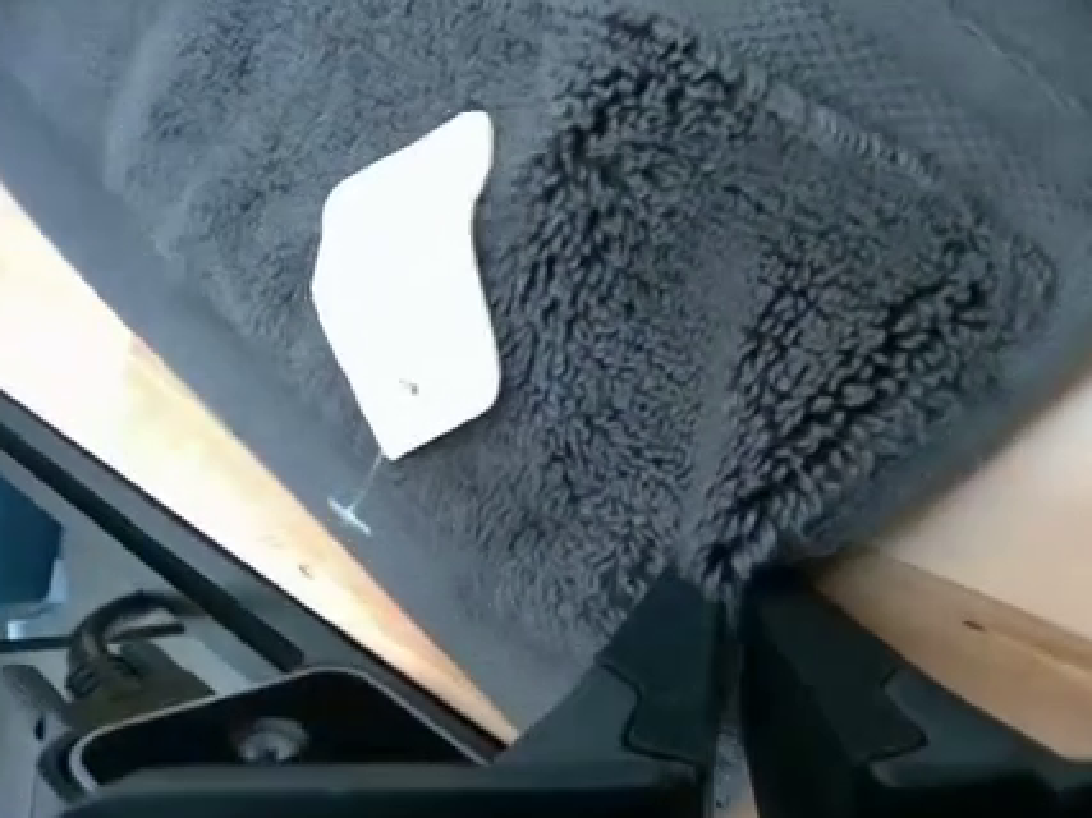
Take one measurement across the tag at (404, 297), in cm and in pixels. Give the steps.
True size ≈ 5.1 cm
Edge pixels: (401, 148), (408, 452)
Size in the image = √((408 - 401)² + (452 - 148)²) = 304 px
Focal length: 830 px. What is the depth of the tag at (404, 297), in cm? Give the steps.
Depth = focal length · true size / size in the image = 830 · 5.1 / 304 = 13.9 cm
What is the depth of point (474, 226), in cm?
13.0
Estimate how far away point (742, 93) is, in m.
0.106
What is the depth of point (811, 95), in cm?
10.2
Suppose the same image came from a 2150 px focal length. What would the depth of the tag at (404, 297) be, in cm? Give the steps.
Depth = focal length · true size / size in the image = 2150 · 5.1 / 304 = 36.1 cm
